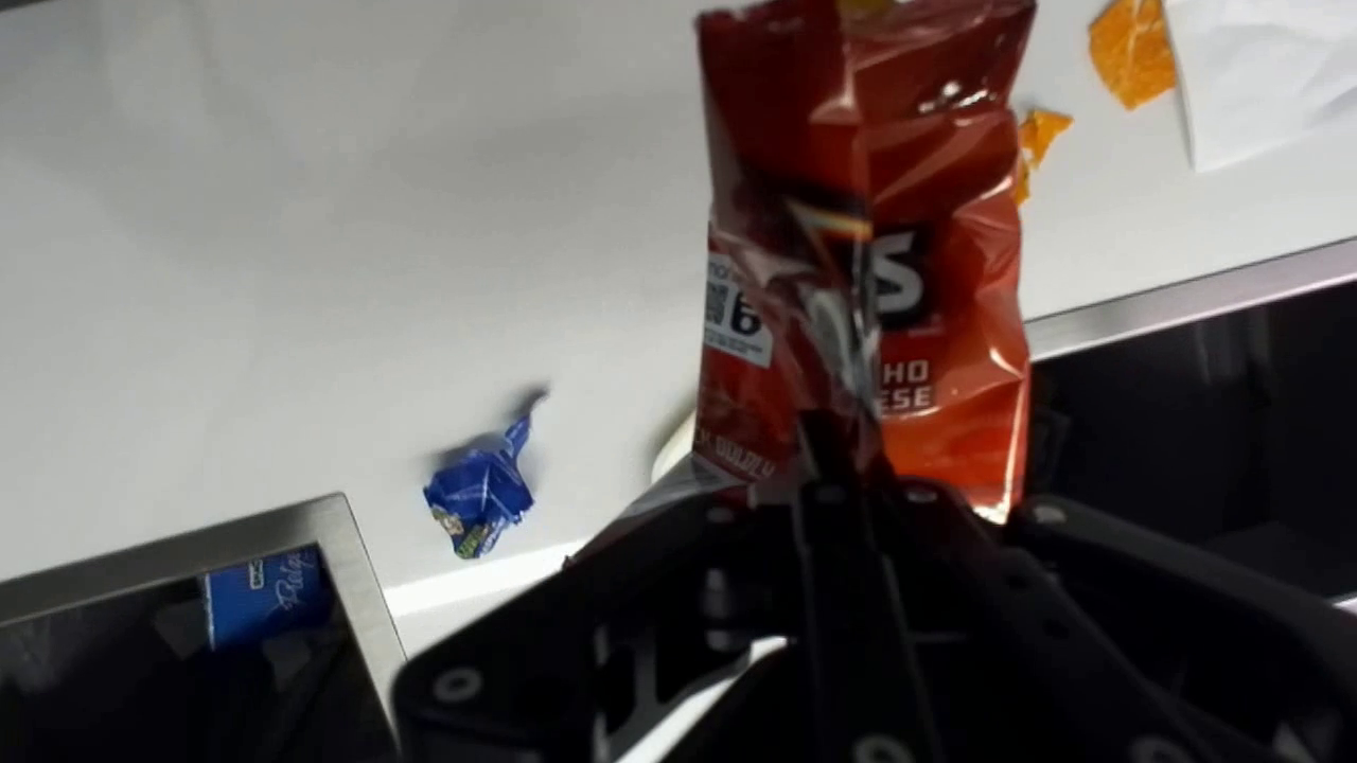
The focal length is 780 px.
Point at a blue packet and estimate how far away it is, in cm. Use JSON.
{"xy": [478, 496], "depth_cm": 31.2}
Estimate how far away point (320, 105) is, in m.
0.29
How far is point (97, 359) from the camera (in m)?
0.30
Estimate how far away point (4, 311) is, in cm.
29.6
